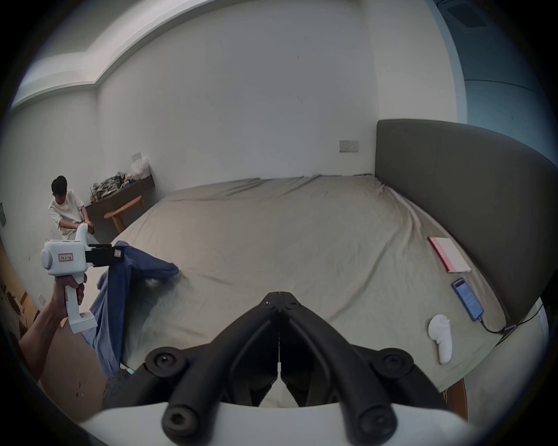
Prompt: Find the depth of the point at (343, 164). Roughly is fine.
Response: Roughly 129 centimetres.

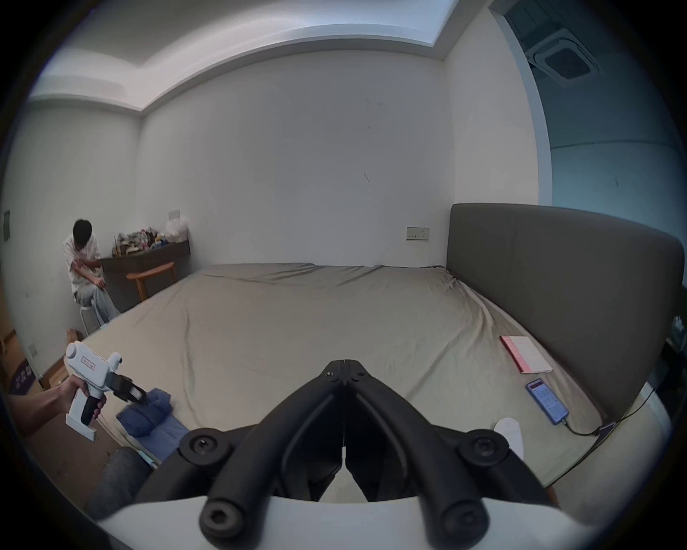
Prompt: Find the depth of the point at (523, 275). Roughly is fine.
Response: Roughly 62 centimetres.

